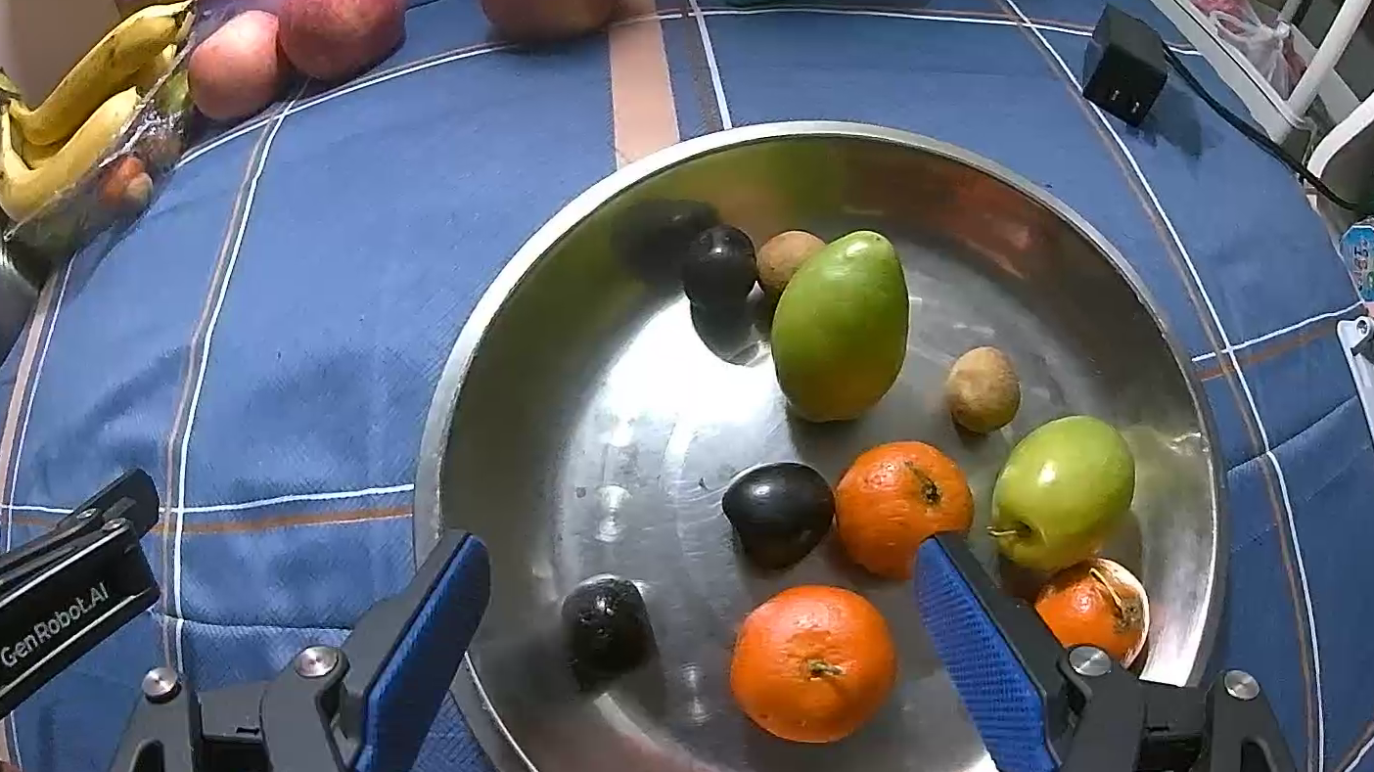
Prompt: which direction does the dark plum at (718,262) need to be dragged to reach the orange at (1092,608), right or left?
A: left
B: right
Response: B

Prompt: What vertical direction in the picture is the orange at (1092,608) from the dark plum at (718,262), up or down?
A: down
B: up
Response: A

Prompt: Quick one: the dark plum at (718,262) wider than 1 cm?
A: Yes
B: No
Response: A

Prompt: So to get the orange at (1092,608) to the dark plum at (718,262), are we moving it closer to the camera or farther from the camera?
A: farther
B: closer
Response: A

